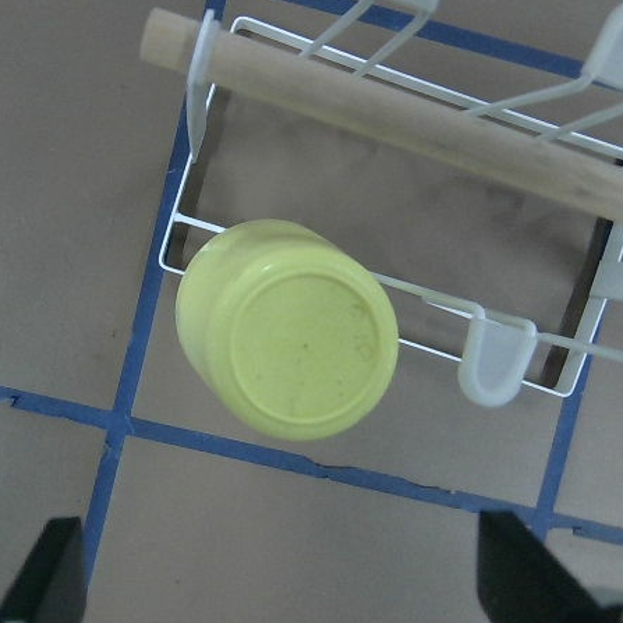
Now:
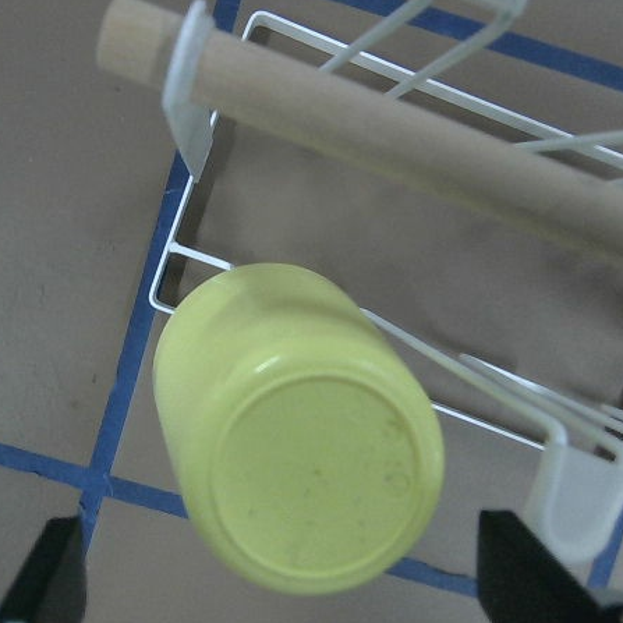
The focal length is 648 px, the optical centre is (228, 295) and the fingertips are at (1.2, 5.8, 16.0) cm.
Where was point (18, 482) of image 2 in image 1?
[52, 427]
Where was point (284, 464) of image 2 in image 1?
[281, 340]
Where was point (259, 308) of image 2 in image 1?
[257, 240]
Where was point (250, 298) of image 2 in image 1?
[249, 236]
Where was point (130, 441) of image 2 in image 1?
[146, 386]
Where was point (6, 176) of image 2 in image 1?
[31, 164]
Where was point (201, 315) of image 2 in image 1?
[212, 254]
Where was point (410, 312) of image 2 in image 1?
[380, 263]
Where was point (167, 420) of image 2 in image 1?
[189, 333]
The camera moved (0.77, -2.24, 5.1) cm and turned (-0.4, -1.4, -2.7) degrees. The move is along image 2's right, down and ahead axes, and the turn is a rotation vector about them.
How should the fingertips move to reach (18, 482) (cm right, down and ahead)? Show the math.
In image 1: (52, 427)
Lens distortion: small
Without the rotation = (52, 427) rotated by (0.4, 1.4, 2.7) degrees = (63, 413)
Parallax in y = 413 - 482 = -69 px
Pixels from centre = 413 - 295 = 118 px
Depth = (focal length * move down - pixels from centre * move ahead) / parallax = (648 * (-2.24) - 118 * 5.1) / (-69) = (-1451.52 - 601.8) / (-69) = -2053.32 / (-69) = 29.8 cm
Right of the camera = (x - centre x) * depth / focal length = (18 - 228) * 29.8 / 648 = -9.7 cm
Down from the camera = (y - centre y) * depth / focal length = (482 - 295) * 29.8 / 648 = 8.6 cm
Offset = (right, down, depth) - fingertips = (-9.7, 8.6, 29.8) - (1.2, 5.8, 16.0) = (-10.9, 2.8, 13.8) cm
Between the fingers? no
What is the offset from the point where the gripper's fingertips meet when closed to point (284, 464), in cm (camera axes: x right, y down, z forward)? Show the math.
In image 1: (281, 340)
Lens distortion: small
Without the rotation = (281, 340) rotated by (0.4, 1.4, 2.7) degrees = (295, 338)
Parallax in y = 338 - 464 = -126 px
Pixels from centre = 338 - 295 = 43 px
Depth = (focal length * move down - pixels from centre * move ahead) / parallax = (648 * (-2.24) - 43 * 5.1) / (-126) = (-1451.52 - 219.3) / (-126) = -1670.82 / (-126) = 13.3 cm
Right of the camera = (x - centre x) * depth / focal length = (284 - 228) * 13.3 / 648 = 1.1 cm
Down from the camera = (y - centre y) * depth / focal length = (464 - 295) * 13.3 / 648 = 3.5 cm
Offset = (right, down, depth) - fingertips = (1.1, 3.5, 13.3) - (1.2, 5.8, 16.0) = (-0.1, -2.3, -2.7) cm
Between the fingers? no
